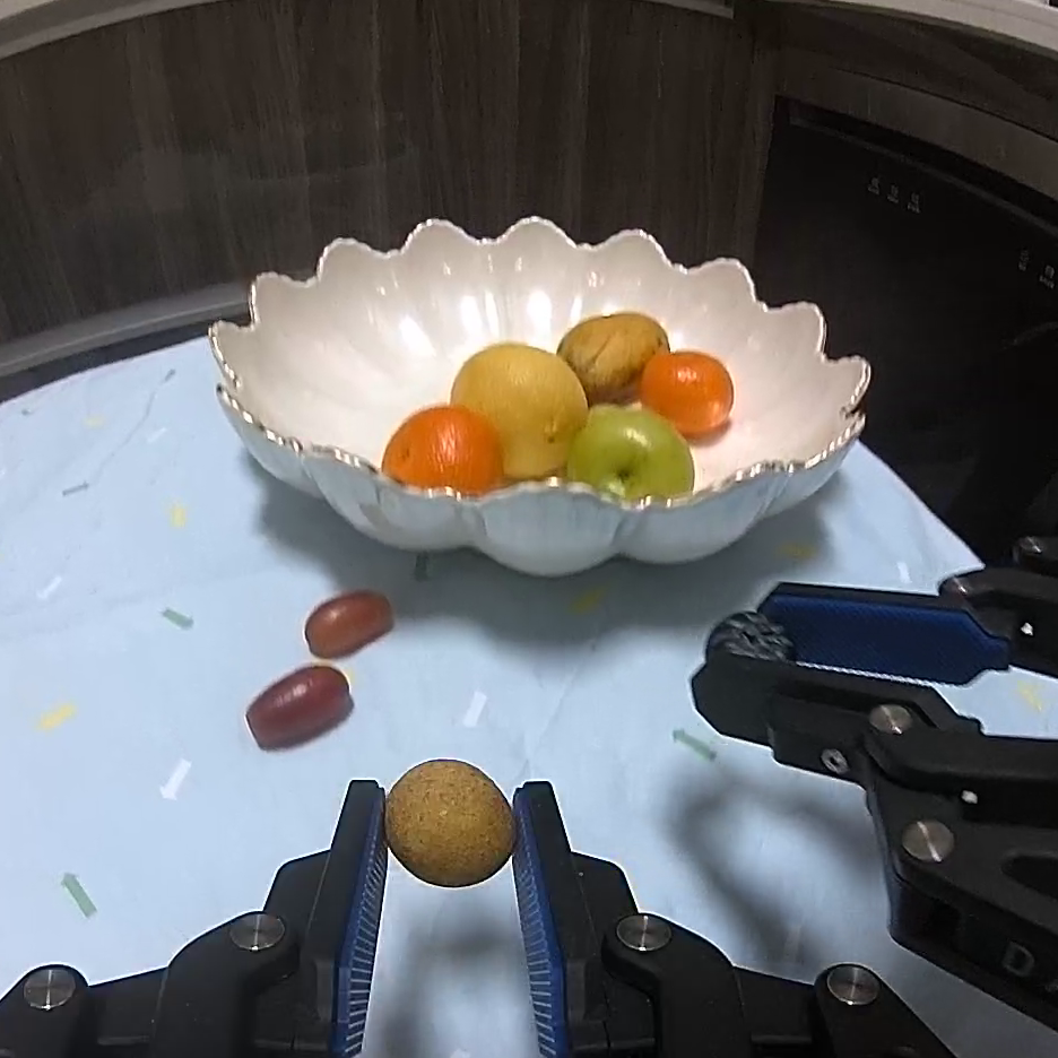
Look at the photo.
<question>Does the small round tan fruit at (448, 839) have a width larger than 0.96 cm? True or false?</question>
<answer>true</answer>
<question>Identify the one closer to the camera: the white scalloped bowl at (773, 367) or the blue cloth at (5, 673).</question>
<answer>the blue cloth</answer>
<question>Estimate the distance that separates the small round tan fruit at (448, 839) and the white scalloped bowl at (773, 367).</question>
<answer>around 304 mm</answer>
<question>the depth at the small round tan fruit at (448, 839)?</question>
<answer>around 106 mm</answer>
